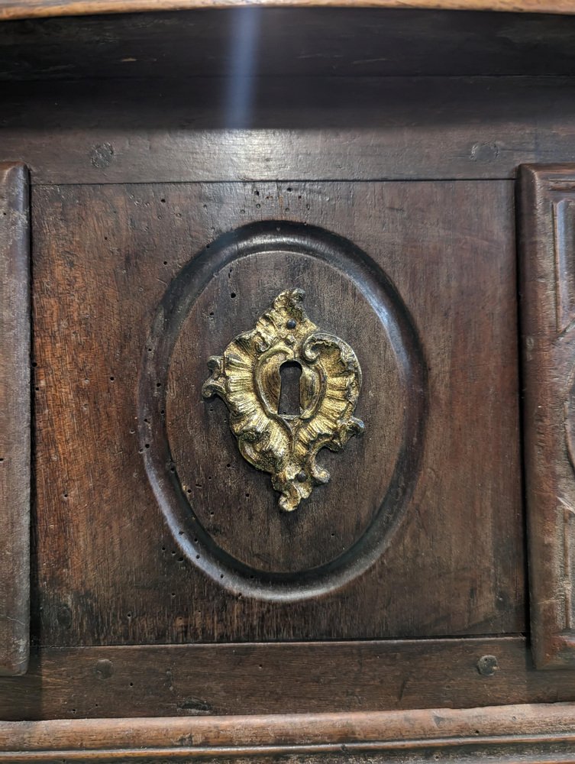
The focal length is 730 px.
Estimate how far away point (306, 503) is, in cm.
31.7
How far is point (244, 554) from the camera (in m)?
0.317
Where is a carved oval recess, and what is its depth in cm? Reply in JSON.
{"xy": [209, 450], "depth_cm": 31.7}
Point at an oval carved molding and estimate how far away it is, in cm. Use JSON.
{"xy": [159, 401], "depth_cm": 31.9}
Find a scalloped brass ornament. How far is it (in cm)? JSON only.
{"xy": [263, 394], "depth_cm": 31.4}
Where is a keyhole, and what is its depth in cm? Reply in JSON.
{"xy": [289, 389], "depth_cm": 32.0}
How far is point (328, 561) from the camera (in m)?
0.318
